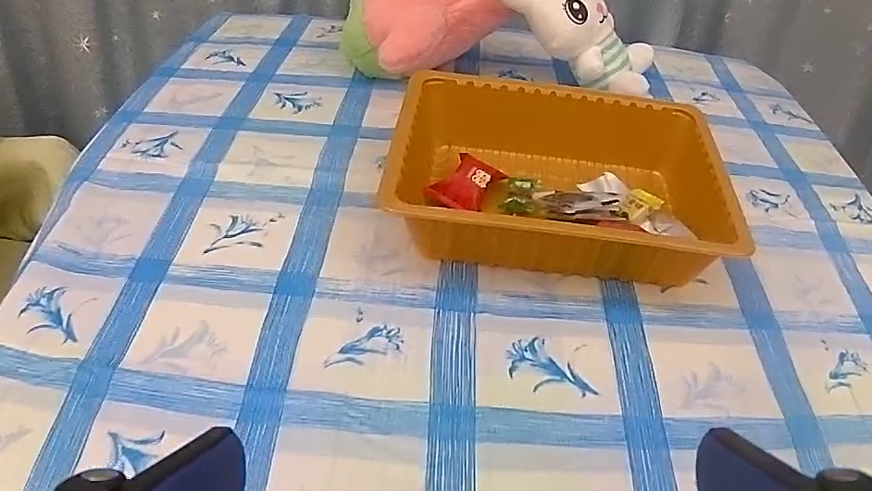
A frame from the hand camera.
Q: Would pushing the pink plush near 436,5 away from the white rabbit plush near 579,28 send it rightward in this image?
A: no
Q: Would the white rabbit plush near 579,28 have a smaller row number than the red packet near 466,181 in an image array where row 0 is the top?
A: yes
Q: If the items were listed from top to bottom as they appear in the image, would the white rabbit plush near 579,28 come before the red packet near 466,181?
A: yes
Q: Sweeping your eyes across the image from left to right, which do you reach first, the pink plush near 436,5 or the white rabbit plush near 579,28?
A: the pink plush
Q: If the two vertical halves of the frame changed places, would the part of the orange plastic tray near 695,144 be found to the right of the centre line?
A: no
